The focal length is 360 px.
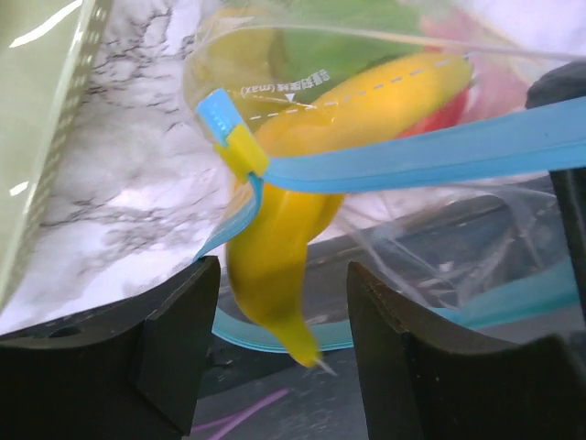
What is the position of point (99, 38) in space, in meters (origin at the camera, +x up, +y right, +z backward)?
(0.128, -0.135, -0.244)

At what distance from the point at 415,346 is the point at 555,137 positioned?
0.057 m

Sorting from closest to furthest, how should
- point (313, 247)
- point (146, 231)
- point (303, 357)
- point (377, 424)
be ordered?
point (377, 424) < point (303, 357) < point (146, 231) < point (313, 247)

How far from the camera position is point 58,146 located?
245 mm

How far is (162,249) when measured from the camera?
1.090 feet

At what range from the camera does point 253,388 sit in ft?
1.408

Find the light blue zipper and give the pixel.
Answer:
(430, 151)

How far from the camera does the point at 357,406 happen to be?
491 mm

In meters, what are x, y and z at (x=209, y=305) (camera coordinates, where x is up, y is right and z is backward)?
(-0.030, -0.032, -0.133)

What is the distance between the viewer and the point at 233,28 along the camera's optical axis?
0.267 m

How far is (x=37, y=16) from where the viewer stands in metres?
0.242

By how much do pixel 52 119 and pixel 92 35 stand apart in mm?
65

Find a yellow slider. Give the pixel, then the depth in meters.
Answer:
(240,151), 0.122 meters

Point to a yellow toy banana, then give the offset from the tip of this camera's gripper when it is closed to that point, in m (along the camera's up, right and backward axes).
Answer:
(276, 248), offset (0.009, -0.002, 0.000)

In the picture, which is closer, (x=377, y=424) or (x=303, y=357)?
(x=377, y=424)

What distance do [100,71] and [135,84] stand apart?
0.025m

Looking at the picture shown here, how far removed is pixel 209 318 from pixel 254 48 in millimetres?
215

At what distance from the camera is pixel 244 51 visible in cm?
26.9

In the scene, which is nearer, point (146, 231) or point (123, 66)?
point (123, 66)

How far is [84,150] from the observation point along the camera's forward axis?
28.2cm
